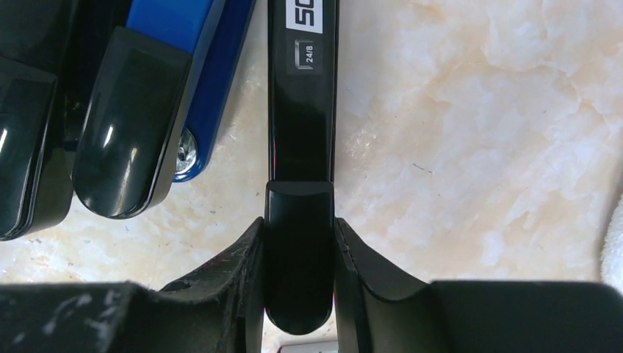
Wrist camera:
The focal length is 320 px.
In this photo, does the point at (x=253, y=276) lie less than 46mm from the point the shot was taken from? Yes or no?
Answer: No.
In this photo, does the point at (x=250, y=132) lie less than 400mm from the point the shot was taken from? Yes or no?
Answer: Yes.
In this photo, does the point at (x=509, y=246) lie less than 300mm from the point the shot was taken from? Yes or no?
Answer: Yes.
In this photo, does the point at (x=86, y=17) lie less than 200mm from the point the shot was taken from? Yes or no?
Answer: Yes.
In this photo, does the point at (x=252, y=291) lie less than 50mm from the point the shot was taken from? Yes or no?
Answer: No.
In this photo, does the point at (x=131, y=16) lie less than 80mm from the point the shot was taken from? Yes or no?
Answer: No.
